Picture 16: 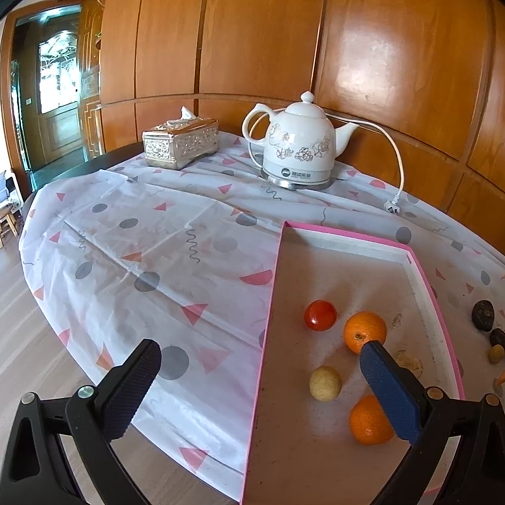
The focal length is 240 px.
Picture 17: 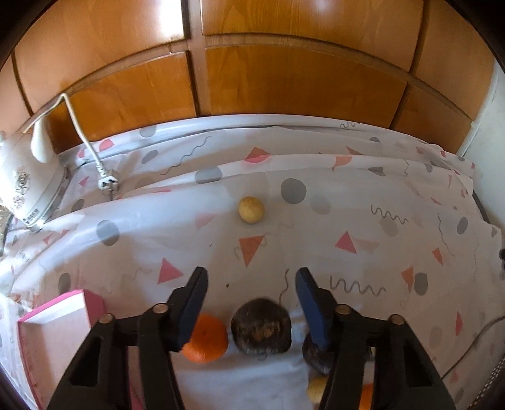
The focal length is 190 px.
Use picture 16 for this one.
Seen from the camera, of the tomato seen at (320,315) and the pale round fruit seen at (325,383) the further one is the tomato.
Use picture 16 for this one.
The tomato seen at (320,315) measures 1.2 inches across.
